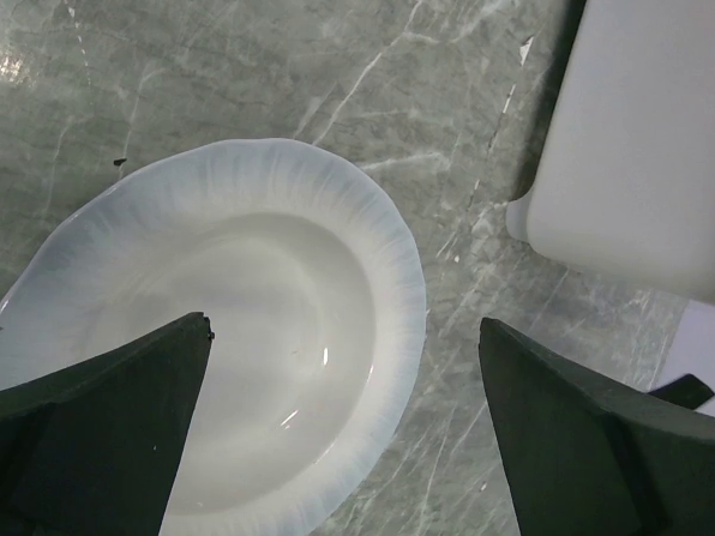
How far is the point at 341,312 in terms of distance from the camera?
0.866ft

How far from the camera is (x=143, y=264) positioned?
0.652ft

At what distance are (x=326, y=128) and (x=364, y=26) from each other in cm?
5.9

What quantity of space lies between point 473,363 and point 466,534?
0.186 meters

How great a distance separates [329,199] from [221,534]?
0.551 feet

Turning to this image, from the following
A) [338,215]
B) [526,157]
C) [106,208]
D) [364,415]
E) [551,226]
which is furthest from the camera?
[526,157]

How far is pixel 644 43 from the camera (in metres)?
0.303

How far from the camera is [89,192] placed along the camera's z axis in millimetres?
190

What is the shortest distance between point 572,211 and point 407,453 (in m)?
0.216

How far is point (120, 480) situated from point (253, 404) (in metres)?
0.169

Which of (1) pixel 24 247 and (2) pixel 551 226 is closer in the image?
(1) pixel 24 247

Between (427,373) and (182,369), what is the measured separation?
253mm

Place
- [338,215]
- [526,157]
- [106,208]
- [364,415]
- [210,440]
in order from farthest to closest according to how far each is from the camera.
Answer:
[526,157], [364,415], [210,440], [338,215], [106,208]

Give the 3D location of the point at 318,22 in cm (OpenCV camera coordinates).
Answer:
(-2.0, -12.4, 23.6)

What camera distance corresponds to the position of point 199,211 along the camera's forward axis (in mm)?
185

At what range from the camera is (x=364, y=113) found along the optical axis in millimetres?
266

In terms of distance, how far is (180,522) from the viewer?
0.212 metres

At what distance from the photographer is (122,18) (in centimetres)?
18.4

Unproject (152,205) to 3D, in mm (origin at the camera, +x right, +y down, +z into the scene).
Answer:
(-74, -23, 170)

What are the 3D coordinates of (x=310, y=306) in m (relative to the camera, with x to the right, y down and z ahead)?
(-0.027, 0.022, 0.266)

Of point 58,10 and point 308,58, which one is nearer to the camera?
point 58,10

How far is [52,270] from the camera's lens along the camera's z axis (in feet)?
0.506

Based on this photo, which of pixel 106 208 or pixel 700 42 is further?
pixel 700 42
